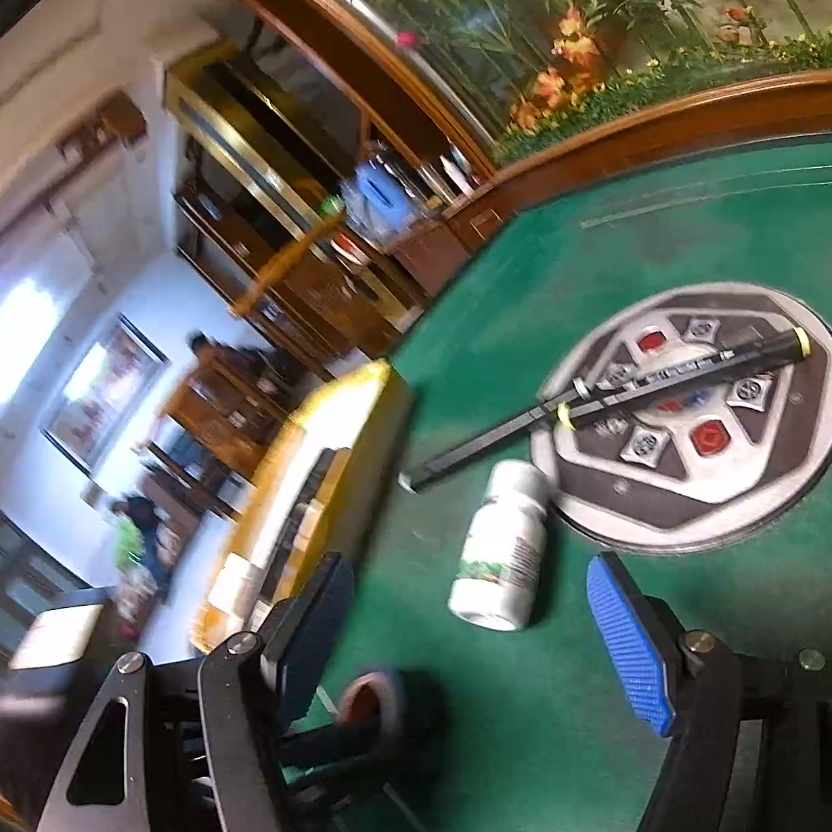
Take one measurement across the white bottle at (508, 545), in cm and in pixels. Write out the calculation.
Physical size ~ 3.8 cm
Endpoints: (466, 534), (544, 555)
Size in pixels = sqrt((544 - 466)**2 + (555 - 534)**2) = 81 px
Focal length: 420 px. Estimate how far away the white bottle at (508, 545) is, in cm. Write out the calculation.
Distance from the camera = focal length * physical size / size in pixels = 420 * 3.8 / 81 = 19.7 cm
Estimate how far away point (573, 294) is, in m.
0.35
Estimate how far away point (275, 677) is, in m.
0.07
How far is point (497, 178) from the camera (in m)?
1.26
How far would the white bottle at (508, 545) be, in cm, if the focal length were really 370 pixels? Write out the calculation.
Distance from the camera = focal length * physical size / size in pixels = 370 * 3.8 / 81 = 17.4 cm
